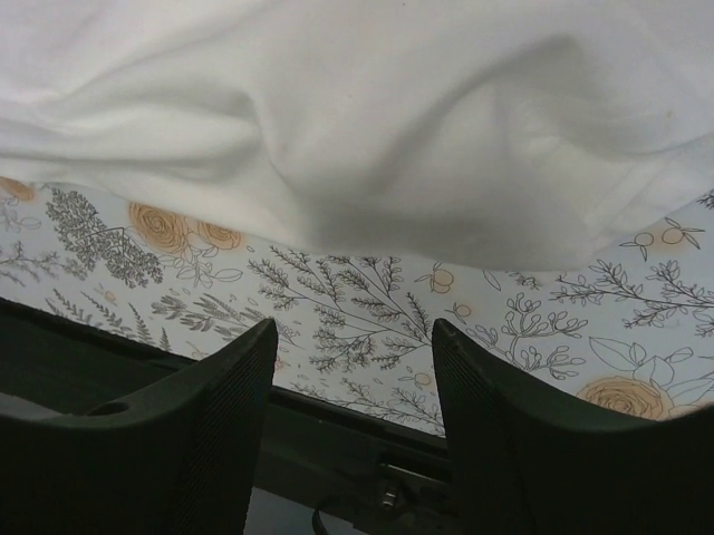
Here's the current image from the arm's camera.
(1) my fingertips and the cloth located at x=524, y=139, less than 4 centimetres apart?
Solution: no
